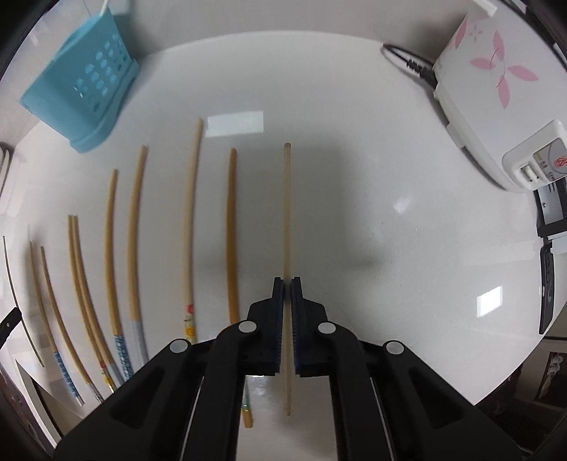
camera to the spot at pixel <321, 167> distance pls
[A] 16.7 cm [B] 28.3 cm
[A] 16.7 cm
Which is farther away in this picture, the spot at pixel <287, 287> or the spot at pixel <302, 351>?
[A] the spot at pixel <287, 287> [B] the spot at pixel <302, 351>
[A] the spot at pixel <287, 287>
Is the spot at pixel <292, 79> or the spot at pixel <430, 235> the nearer one?
[A] the spot at pixel <430, 235> [B] the spot at pixel <292, 79>
[A] the spot at pixel <430, 235>
